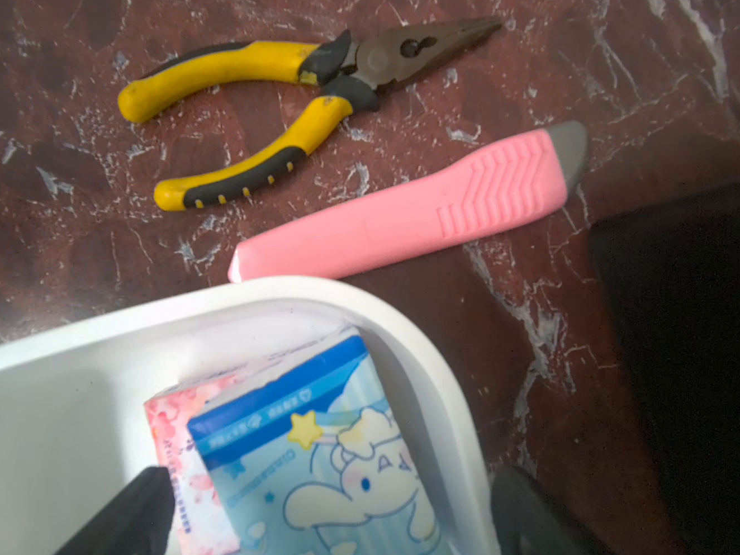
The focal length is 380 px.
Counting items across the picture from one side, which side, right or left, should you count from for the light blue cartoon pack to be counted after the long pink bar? right
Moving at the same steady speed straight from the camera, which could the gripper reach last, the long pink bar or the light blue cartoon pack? the long pink bar
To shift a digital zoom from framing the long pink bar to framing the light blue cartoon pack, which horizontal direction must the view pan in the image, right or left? left
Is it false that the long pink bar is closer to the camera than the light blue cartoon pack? yes
